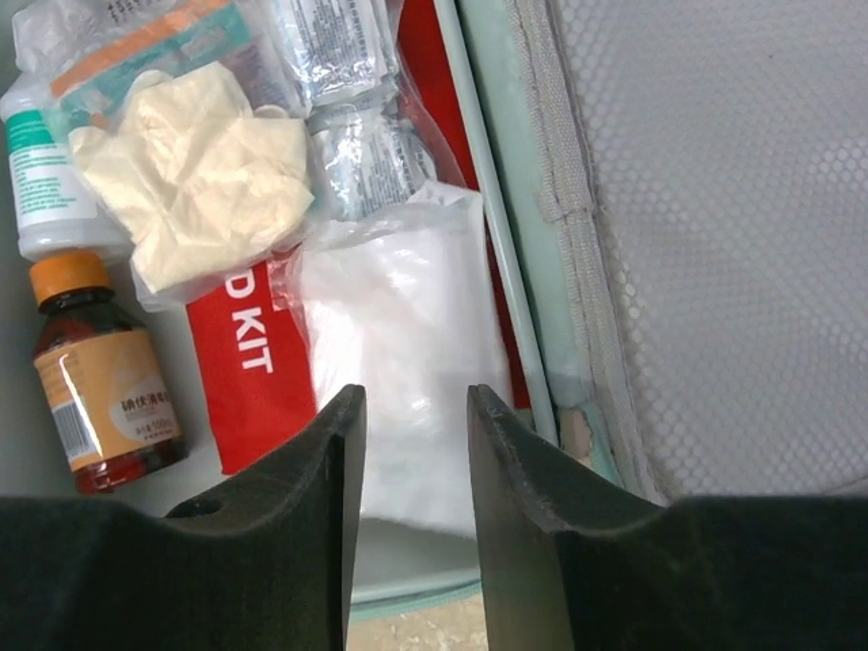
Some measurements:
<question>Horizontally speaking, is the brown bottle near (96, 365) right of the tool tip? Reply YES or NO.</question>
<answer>NO</answer>
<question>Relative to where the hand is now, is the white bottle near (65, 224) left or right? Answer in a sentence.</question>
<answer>To center on the white bottle near (65, 224), the arm must translate left.</answer>
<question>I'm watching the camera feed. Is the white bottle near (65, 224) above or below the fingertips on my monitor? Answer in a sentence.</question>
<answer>The white bottle near (65, 224) appears above the fingertips in the picture.</answer>
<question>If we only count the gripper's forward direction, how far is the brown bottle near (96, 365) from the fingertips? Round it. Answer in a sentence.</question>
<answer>Along the gripper's pointing direction, the brown bottle near (96, 365) lies ahead of the fingertips by 0.05 meters.</answer>
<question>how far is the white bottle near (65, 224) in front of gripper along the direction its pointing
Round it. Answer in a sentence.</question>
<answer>Only counting the approach direction, the white bottle near (65, 224) is forward of the fingertip plane by 0.10 meters.</answer>
